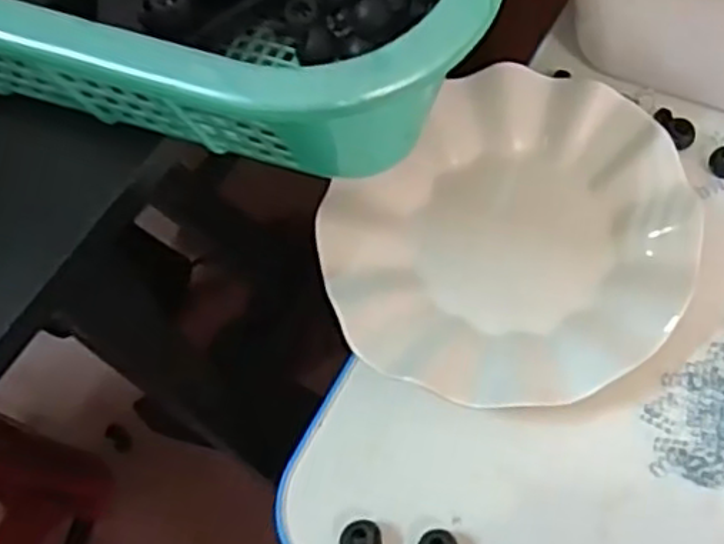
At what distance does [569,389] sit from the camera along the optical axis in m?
0.372

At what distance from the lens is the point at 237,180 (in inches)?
21.01

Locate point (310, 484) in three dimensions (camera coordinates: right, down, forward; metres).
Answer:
(-0.020, 0.096, 0.388)

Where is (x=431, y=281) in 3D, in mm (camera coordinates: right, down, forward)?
(37, 5, 417)

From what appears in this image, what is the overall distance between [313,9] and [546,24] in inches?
7.40

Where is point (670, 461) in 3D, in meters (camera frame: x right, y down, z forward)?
(0.142, 0.088, 0.361)

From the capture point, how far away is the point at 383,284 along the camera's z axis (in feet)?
1.359

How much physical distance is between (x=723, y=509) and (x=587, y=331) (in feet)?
0.336

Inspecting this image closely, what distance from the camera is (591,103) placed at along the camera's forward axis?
1.416ft

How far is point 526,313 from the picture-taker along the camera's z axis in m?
0.403

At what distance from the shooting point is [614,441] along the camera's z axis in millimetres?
367

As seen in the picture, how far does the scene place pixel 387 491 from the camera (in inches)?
14.94

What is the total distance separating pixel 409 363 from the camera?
0.388m

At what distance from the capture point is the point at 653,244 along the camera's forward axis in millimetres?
395
